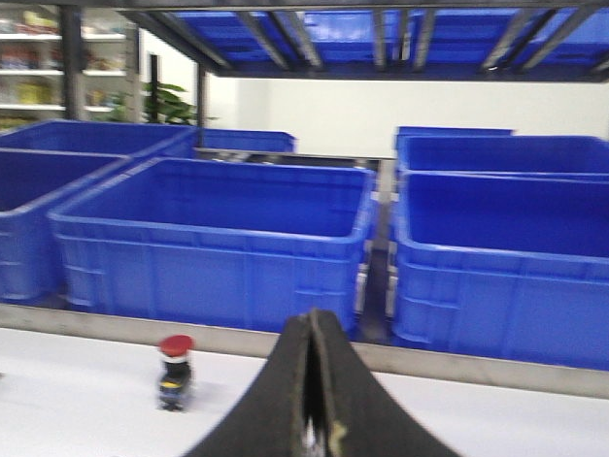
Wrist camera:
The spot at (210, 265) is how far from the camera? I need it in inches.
24.6 in
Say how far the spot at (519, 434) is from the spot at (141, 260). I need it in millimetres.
497 mm
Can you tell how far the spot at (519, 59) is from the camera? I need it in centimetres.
172.1 cm
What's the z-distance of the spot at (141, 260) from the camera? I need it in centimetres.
64.6 cm
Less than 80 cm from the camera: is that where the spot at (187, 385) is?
Yep
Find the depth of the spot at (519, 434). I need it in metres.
0.502 m
